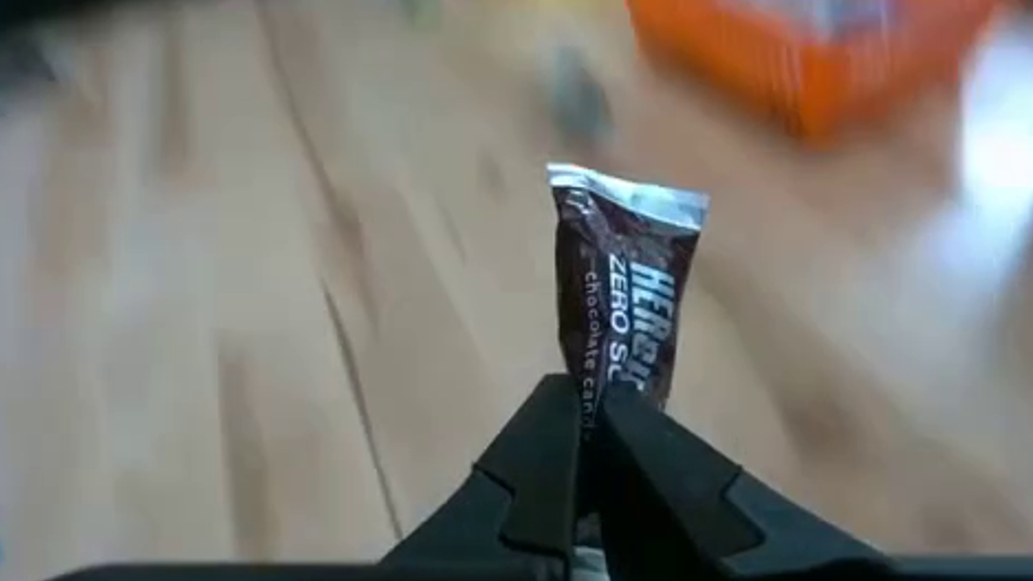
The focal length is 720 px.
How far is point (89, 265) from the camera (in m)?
0.323
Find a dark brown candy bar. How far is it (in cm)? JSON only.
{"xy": [631, 223], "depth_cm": 11.7}
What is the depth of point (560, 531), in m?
0.064
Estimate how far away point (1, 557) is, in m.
0.218
